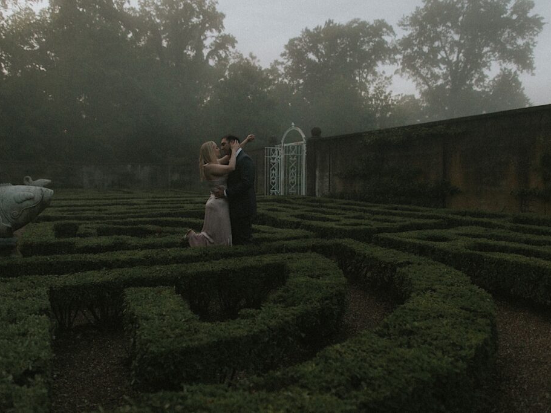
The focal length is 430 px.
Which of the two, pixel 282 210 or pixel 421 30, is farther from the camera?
pixel 421 30

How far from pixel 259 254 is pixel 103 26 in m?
26.2

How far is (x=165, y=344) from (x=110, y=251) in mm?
3091

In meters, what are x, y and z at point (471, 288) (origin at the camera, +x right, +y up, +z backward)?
(1.70, -0.71, -3.76)

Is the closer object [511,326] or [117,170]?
[511,326]

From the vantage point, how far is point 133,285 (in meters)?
3.95

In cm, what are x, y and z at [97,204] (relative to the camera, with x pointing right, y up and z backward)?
(-483, 6, -1153)

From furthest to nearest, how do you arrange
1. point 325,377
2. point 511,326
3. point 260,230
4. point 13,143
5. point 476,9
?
1. point 476,9
2. point 13,143
3. point 260,230
4. point 511,326
5. point 325,377

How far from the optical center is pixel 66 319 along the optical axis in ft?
13.5

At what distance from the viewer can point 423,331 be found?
2.71 metres

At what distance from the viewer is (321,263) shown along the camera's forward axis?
15.2 feet

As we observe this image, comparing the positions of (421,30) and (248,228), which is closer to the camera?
(248,228)

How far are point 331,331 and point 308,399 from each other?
169cm

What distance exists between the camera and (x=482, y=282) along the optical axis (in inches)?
200

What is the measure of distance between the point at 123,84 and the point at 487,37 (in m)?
39.3

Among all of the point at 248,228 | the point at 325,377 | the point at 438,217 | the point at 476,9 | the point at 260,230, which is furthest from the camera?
the point at 476,9

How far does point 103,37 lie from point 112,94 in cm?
358

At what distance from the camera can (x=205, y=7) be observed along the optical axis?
33.1 m

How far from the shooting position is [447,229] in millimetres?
7362

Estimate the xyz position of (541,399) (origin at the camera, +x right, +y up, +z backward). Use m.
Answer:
(1.72, -1.25, -2.82)

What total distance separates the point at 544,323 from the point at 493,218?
5303mm

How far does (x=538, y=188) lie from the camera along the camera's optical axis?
9590 millimetres

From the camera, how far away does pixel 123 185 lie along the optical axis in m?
24.9
